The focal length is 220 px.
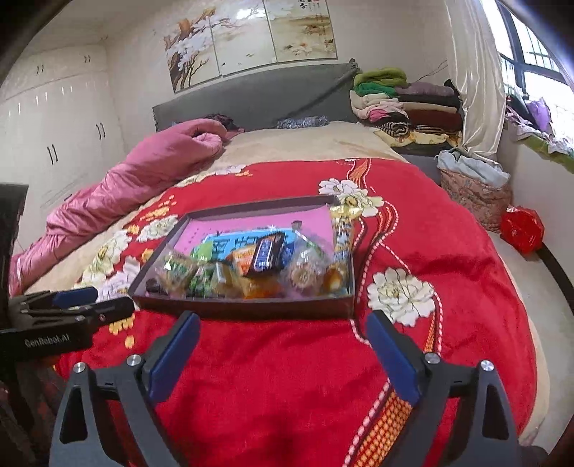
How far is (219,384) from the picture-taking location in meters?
0.179

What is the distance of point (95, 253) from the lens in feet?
1.557

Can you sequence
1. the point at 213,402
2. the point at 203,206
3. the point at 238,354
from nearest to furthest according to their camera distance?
the point at 213,402, the point at 238,354, the point at 203,206

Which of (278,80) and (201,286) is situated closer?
(201,286)

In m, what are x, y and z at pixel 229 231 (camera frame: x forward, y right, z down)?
(0.389, -0.099, -0.037)

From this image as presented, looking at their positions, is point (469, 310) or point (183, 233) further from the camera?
point (183, 233)

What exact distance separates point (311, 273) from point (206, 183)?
0.530 m

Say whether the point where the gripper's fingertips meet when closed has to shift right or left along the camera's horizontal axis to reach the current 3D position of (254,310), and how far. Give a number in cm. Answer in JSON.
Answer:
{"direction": "left", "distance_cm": 3.2}

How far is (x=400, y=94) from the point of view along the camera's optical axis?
1.199 metres

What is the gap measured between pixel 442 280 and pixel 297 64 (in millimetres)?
2314

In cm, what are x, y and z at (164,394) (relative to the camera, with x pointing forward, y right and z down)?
(6.3, -4.7, 5.6)

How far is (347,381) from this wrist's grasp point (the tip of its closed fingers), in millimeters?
98

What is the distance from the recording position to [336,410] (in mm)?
143

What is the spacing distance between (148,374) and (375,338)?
102mm

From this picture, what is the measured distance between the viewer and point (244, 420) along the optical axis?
0.148 meters

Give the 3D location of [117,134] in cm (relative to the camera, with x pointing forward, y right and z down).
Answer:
(194.2, -218.8, -153.3)

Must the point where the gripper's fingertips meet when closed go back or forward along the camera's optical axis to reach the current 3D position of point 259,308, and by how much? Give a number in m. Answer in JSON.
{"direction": "forward", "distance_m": 0.088}

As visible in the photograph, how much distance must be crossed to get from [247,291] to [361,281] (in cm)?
13.5

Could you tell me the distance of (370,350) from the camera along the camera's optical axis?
0.587 feet

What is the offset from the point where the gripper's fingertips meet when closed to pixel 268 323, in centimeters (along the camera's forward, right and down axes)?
(9.3, -1.7, 3.8)

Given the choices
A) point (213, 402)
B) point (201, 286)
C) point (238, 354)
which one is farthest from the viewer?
point (201, 286)

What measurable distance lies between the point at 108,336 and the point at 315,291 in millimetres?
290

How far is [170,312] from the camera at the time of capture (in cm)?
24.9

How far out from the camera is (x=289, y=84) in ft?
5.319

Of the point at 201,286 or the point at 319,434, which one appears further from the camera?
the point at 201,286

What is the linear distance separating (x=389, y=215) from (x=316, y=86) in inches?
75.82

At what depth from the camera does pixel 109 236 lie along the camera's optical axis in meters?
0.555
